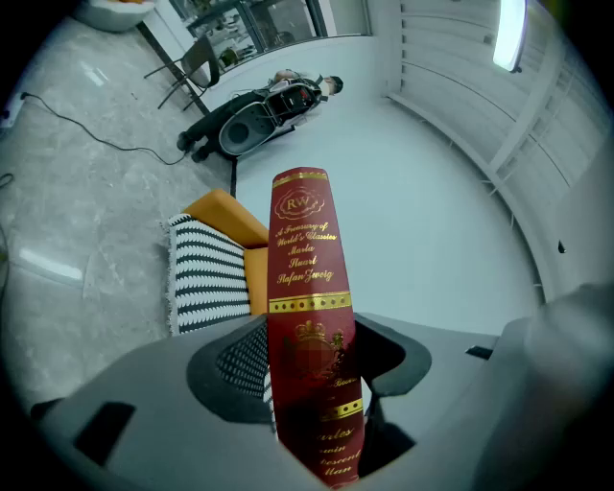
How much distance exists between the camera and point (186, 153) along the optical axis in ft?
2.663

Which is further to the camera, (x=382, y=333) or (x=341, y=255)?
(x=341, y=255)

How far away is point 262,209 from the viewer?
1.341 meters

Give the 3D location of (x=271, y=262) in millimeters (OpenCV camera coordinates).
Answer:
(-23, 11, 89)

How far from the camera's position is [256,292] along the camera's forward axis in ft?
2.308

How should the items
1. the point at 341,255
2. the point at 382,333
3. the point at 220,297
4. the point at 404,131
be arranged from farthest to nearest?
the point at 404,131
the point at 220,297
the point at 341,255
the point at 382,333

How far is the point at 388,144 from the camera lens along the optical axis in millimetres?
1370

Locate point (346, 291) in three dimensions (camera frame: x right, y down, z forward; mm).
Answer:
(22, 26, 77)

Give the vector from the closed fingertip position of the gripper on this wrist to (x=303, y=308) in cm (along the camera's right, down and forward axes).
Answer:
(-1.0, -2.0, -3.8)

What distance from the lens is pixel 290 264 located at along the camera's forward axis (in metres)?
0.081

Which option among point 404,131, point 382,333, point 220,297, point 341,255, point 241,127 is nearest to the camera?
point 382,333

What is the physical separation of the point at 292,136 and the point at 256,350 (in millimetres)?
2226

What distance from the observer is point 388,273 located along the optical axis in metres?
0.889

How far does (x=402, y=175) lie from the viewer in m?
1.175

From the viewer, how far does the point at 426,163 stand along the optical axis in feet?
3.852

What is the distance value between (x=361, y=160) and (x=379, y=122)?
995mm

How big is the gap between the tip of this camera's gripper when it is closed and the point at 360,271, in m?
0.901

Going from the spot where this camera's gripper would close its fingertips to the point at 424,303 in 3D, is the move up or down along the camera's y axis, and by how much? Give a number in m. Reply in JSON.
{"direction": "down", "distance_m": 0.333}

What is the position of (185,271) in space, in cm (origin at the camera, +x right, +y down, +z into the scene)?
(-43.6, 9.9, 42.5)

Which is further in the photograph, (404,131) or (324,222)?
(404,131)

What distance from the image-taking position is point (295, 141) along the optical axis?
5.359 feet

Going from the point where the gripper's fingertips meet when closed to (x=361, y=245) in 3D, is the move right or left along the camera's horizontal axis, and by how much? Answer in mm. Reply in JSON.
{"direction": "right", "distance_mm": 379}

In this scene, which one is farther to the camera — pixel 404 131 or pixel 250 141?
pixel 404 131

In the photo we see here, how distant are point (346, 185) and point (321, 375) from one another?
137.6 cm

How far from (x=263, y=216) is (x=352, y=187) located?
85.9 cm

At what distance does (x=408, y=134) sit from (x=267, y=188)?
6.363 ft

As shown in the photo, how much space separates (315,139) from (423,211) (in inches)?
58.03
